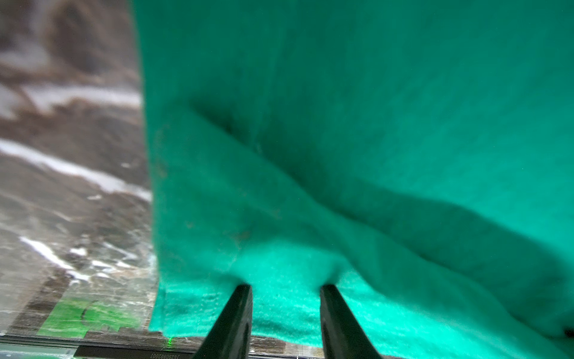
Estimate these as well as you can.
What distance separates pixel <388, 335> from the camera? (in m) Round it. 0.12 m
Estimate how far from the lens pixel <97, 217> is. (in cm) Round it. 6 cm
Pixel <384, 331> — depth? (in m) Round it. 0.12 m
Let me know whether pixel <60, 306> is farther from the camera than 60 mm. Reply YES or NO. YES
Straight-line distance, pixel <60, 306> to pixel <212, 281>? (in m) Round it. 0.13 m
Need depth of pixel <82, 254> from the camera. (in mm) 81 mm
